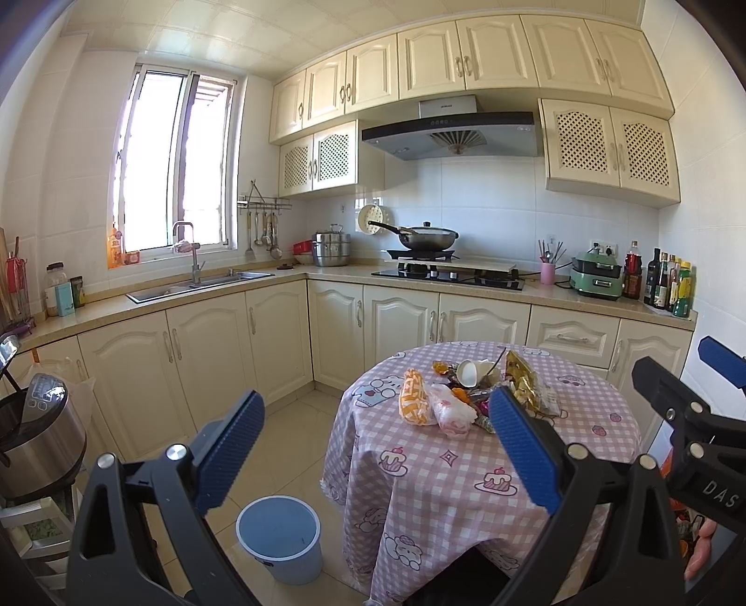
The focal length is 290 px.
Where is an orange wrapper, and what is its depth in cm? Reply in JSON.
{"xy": [413, 403], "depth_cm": 42.9}
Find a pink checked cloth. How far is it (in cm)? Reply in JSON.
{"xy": [448, 475], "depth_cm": 31.3}
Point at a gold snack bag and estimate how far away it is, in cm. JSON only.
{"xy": [525, 384], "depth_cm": 42.3}
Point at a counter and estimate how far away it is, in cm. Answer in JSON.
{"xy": [280, 279], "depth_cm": 148.2}
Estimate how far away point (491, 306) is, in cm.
112.8
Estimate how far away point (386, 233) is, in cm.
195.0
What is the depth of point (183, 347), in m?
1.038
